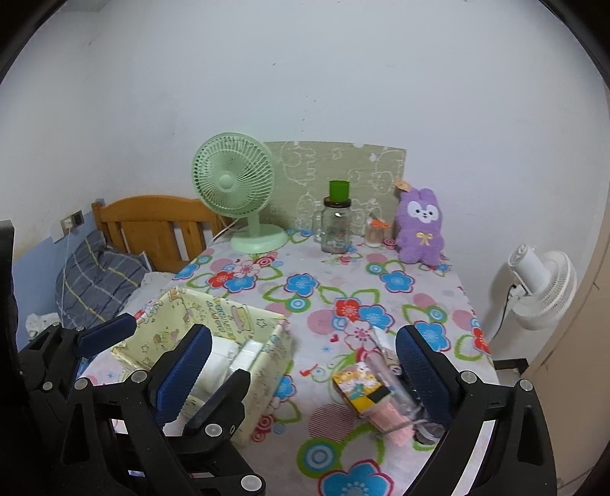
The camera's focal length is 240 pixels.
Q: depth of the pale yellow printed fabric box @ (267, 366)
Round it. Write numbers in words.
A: Twenty-four centimetres.
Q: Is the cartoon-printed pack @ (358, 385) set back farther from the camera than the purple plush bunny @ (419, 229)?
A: No.
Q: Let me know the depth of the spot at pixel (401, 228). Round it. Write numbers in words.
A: Sixty centimetres.
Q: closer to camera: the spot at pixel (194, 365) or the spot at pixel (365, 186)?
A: The spot at pixel (194, 365).
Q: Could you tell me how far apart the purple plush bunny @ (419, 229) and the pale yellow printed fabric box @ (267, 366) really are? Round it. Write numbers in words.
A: Fifty-one centimetres.
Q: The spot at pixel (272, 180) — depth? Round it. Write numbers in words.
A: Fifty-two centimetres.
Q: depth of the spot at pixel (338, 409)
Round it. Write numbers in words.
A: Twenty-seven centimetres.
